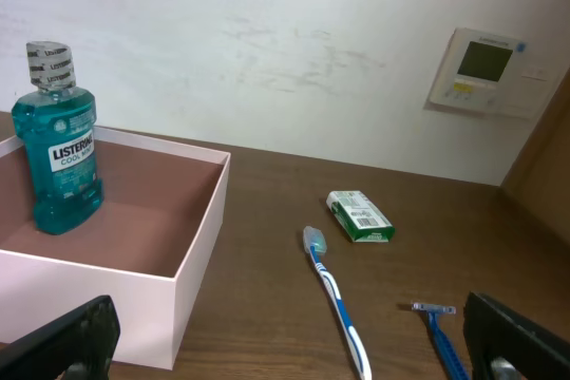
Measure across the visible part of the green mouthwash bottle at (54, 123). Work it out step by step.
True size ≈ 17.3 cm
Edge pixels: (47, 42), (64, 231)
Size in the image = √((64 - 47)² + (231 - 42)²) = 190 px
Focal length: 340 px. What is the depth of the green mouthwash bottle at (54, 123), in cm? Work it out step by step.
Distance from the camera = focal length · true size / size in the image = 340 · 17.3 / 190 = 31.0 cm
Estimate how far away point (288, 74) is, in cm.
56.8
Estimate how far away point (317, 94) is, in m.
0.589
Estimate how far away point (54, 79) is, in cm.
28.6
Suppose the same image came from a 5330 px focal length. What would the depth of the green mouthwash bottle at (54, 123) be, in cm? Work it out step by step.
Distance from the camera = focal length · true size / size in the image = 5330 · 17.3 / 190 = 485.3 cm
